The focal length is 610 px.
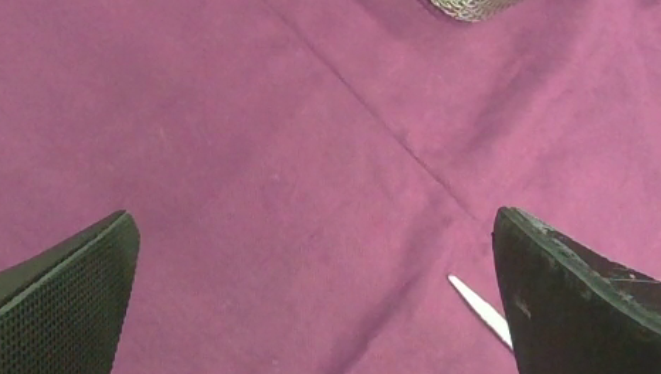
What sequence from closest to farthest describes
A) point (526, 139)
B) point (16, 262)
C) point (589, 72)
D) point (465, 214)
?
1. point (16, 262)
2. point (465, 214)
3. point (526, 139)
4. point (589, 72)

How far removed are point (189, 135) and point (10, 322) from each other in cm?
20.3

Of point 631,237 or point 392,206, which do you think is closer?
point 392,206

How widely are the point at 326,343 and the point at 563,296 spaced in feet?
0.630

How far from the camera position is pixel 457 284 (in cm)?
31.5

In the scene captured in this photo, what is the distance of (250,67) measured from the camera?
0.300 meters

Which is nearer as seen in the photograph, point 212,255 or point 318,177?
point 212,255

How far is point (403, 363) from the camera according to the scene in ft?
0.978

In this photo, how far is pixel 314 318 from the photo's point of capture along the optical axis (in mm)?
288

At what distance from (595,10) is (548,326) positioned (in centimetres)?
32.6

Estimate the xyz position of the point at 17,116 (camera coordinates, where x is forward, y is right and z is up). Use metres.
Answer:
(0.260, -0.136, 0.030)

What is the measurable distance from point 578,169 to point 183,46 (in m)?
0.230

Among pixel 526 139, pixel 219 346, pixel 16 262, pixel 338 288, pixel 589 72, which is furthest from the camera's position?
pixel 589 72

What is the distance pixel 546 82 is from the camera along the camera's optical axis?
1.179 ft

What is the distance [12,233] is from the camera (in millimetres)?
252

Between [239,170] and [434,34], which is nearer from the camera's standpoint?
[239,170]

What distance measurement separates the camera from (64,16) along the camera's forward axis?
0.275 metres

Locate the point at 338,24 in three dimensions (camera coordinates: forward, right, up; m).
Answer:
(0.321, 0.004, 0.086)

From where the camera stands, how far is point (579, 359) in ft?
0.338

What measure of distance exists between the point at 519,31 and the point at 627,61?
0.080 m

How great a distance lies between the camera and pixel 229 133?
29.1 centimetres

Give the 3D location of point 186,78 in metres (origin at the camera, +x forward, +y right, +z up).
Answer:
(0.288, -0.069, 0.052)

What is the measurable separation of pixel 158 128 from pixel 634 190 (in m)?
0.275
